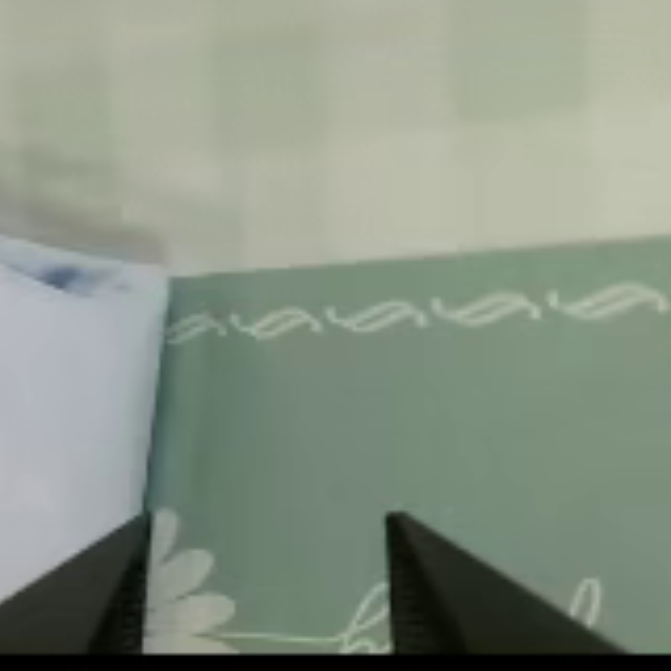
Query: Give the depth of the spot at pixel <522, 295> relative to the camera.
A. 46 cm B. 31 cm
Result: B
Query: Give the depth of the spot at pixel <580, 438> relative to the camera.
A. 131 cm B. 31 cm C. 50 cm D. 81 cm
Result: B
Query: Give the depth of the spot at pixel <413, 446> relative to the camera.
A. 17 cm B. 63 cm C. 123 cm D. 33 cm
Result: D
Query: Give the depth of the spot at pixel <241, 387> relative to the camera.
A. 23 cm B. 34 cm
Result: B
